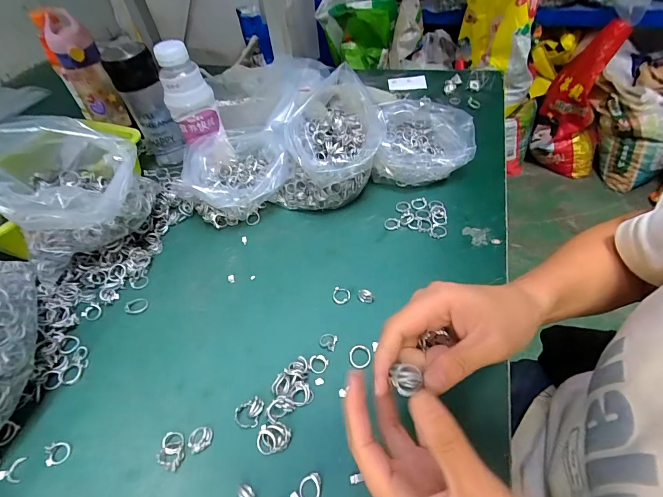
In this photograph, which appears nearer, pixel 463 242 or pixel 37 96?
pixel 463 242

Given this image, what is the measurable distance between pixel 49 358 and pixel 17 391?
57 millimetres

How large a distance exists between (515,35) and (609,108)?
0.517 m

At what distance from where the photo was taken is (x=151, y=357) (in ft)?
1.259

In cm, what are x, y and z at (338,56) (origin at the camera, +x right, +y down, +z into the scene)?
(3.0, -87.2, 159.2)

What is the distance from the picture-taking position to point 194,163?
475 millimetres

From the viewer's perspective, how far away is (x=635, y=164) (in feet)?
4.642

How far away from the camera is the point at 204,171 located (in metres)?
0.470

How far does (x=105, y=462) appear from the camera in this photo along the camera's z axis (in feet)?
1.054

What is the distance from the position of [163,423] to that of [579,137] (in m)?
1.794

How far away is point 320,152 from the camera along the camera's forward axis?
47.4cm

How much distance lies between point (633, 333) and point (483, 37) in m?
1.491

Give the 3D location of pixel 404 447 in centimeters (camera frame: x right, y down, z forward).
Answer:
(4.6, 12.6, 22.2)

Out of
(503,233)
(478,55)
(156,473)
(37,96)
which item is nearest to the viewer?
(156,473)

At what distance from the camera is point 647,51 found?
148.7 cm

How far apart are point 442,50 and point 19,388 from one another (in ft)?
5.786

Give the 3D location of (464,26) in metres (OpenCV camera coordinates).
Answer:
(0.522, -0.871, 1.375)

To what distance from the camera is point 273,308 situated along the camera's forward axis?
41.7 cm

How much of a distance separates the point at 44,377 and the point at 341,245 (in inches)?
14.08

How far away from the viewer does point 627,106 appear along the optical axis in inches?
55.33

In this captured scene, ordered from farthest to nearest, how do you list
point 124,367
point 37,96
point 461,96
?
point 37,96, point 461,96, point 124,367

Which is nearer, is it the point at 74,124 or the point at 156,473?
the point at 156,473

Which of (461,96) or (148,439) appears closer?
(148,439)
